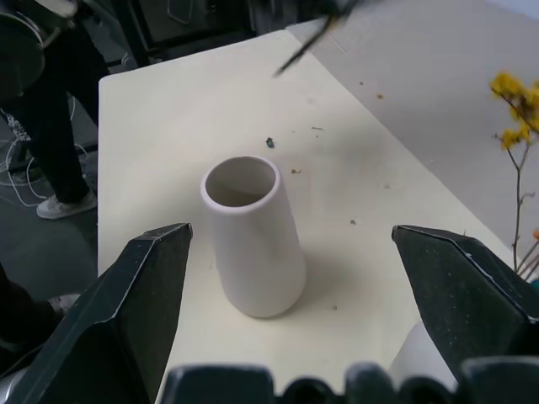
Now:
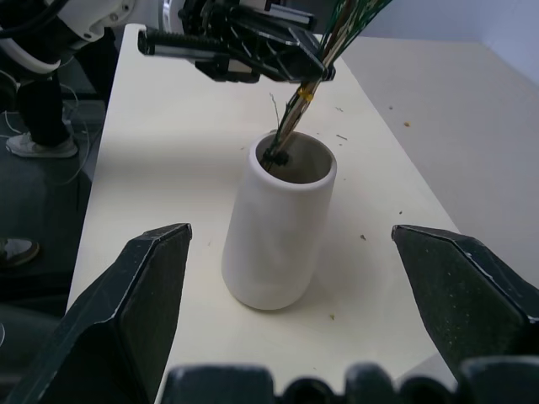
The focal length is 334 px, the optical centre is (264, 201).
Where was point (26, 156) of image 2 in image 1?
[57, 218]
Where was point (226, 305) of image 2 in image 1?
[235, 320]
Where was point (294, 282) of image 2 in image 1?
[283, 286]
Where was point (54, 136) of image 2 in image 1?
[76, 192]
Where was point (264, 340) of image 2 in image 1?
[275, 343]
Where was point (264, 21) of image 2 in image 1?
moved
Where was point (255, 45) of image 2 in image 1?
moved
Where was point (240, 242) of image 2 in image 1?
[224, 264]
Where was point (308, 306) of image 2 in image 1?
[310, 302]
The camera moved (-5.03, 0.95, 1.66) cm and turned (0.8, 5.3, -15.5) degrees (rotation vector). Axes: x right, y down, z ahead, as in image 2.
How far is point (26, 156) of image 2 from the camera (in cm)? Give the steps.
In image 1: (57, 218)
Lens distortion: small
With the camera's turn undone = (57, 218) rotated by (-0.8, -5.3, 15.5) degrees = (15, 160)
Disparity in x = 15 - 26 = -11 px
Pixels from centre = 15 - 264 = -249 px
Depth = (focal length × move right - pixels from centre × move ahead) / disparity = (334 × (-5.03) - (-249) × 1.66) / (-11) = (-1680.02 - (-413.34)) / (-11) = -1266.68 / (-11) = 115.2 cm
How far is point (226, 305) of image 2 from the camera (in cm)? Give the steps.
In image 1: (235, 320)
Lens distortion: small
With the camera's turn undone = (235, 320) rotated by (-0.8, -5.3, 15.5) degrees = (171, 311)
Disparity in x = 171 - 226 = -55 px
Pixels from centre = 171 - 264 = -93 px
Depth = (focal length × move right - pixels from centre × move ahead) / disparity = (334 × (-5.03) - (-93) × 1.66) / (-55) = (-1680.02 - (-154.38)) / (-55) = -1525.64 / (-55) = 27.7 cm
